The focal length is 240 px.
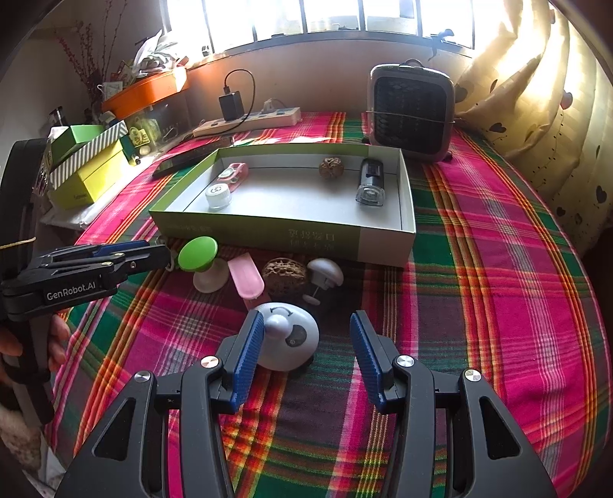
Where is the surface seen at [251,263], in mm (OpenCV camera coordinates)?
(-36, 4, 158)

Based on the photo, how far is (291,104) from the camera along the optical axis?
529 millimetres

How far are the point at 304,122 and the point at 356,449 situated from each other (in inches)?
20.70

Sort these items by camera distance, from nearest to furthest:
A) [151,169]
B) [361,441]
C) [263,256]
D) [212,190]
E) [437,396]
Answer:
[437,396] → [361,441] → [263,256] → [212,190] → [151,169]

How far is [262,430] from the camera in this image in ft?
0.339

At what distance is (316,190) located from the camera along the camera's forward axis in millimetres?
244

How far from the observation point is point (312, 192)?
0.797ft

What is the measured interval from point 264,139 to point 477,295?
0.397 metres

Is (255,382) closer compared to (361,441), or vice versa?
(361,441)

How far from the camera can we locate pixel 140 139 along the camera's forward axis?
0.498 meters

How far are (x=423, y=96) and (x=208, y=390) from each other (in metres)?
0.331

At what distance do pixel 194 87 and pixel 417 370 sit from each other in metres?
0.817

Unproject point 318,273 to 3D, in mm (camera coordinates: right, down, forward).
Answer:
(9, 11, 148)

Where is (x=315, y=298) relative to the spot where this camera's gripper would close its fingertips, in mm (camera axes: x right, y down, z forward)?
(6, -8, 30)

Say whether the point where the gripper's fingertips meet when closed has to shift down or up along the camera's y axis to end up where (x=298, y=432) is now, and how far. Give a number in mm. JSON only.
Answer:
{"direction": "down", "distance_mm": 59}

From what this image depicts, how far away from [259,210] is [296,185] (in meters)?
0.054

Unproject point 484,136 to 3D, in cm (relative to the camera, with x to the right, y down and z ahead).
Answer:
(42.9, -28.9, 38.6)

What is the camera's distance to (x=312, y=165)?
276 mm

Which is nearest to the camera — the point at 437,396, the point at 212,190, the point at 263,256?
the point at 437,396

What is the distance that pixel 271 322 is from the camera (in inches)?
4.95

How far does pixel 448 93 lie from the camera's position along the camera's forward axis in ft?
0.634

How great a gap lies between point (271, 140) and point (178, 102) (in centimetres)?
42.9

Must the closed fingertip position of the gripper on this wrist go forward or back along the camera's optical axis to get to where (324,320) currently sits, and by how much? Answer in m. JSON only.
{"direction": "forward", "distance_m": 0.019}

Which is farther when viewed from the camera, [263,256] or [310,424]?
[263,256]

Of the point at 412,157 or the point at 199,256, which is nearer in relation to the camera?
the point at 199,256

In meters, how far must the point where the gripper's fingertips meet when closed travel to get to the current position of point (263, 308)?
0.026

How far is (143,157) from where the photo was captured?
49.9 centimetres
